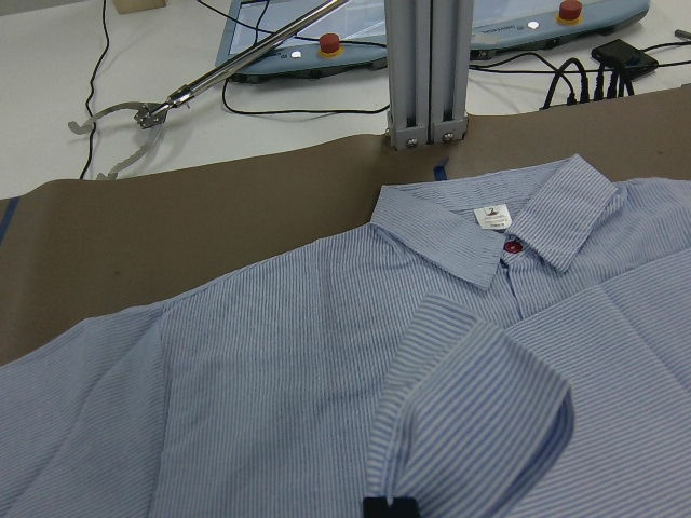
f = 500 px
The distance between the lens and the surface at x=168, y=70 is 0.79 m.
Of the surface at x=324, y=71 and the surface at x=27, y=463, the one farther from the camera is the surface at x=324, y=71.
The distance separating the surface at x=370, y=110 and the surface at x=624, y=56 is roughly 0.34 m.
In terms of distance to the camera, between the surface at x=592, y=174 and the surface at x=624, y=56 the larger belongs to the surface at x=624, y=56.
The surface at x=370, y=110 is at a depth of 0.67 m.
